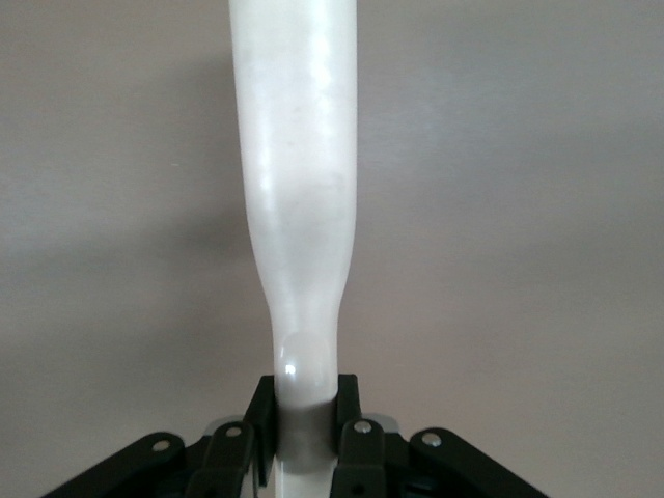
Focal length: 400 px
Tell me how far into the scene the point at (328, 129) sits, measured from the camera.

0.134 m

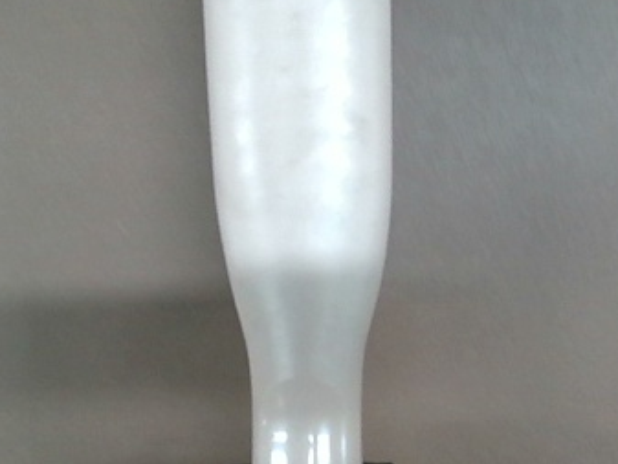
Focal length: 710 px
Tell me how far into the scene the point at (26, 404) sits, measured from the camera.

0.221 m

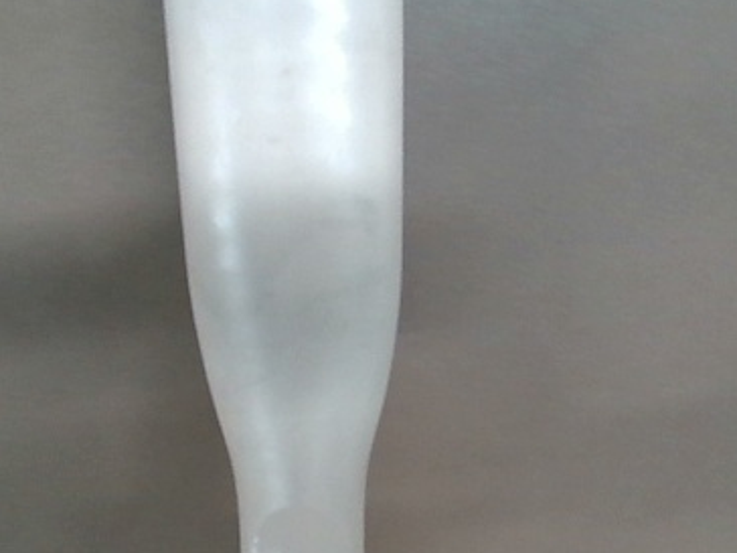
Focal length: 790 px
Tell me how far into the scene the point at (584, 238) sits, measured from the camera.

0.205 m

